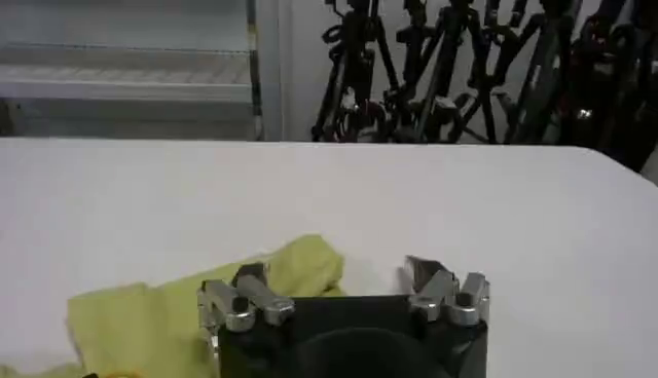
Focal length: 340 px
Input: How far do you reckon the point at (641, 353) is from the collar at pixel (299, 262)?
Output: about 19.8 centimetres
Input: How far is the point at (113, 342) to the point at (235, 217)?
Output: about 11.8 centimetres
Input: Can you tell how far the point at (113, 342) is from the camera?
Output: about 17.5 centimetres
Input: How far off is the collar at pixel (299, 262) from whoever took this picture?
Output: about 22.8 centimetres
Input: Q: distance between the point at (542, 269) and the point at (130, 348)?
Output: about 25.7 centimetres
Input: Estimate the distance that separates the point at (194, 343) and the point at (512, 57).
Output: about 120.7 centimetres
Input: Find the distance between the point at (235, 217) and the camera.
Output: about 27.0 centimetres
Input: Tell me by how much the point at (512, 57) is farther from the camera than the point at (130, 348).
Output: about 89.2 centimetres
